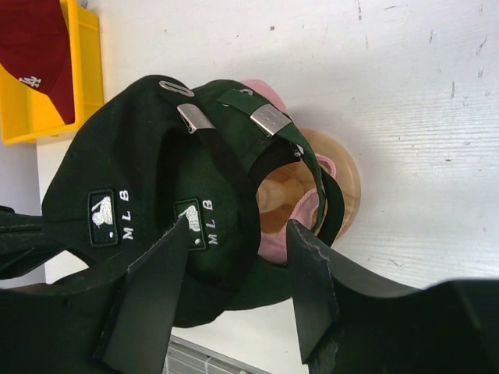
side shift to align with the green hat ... left by 4 centimeters
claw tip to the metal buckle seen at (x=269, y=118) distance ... 8 centimeters
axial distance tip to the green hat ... 5 centimeters
